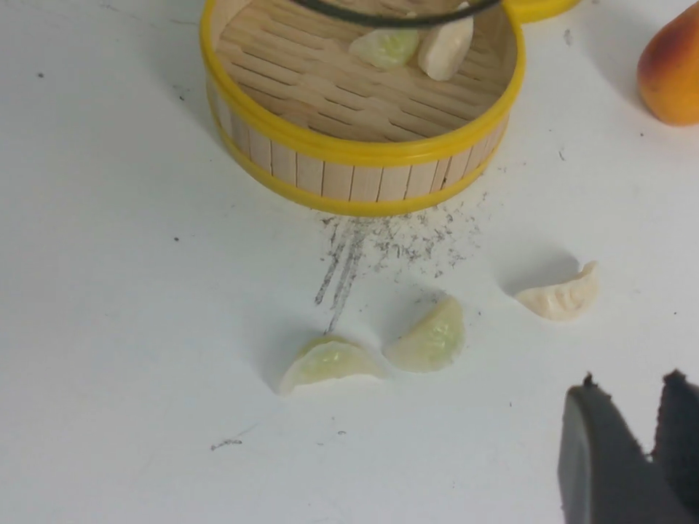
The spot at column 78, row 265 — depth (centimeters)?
roughly 42.0 centimeters
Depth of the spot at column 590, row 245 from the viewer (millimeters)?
roughly 455 millimeters
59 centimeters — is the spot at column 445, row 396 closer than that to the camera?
yes
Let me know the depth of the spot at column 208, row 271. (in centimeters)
roughly 42.4 centimeters
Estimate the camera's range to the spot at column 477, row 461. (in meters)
roughly 0.370 meters
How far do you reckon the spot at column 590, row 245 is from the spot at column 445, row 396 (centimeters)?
roughly 15.7 centimeters
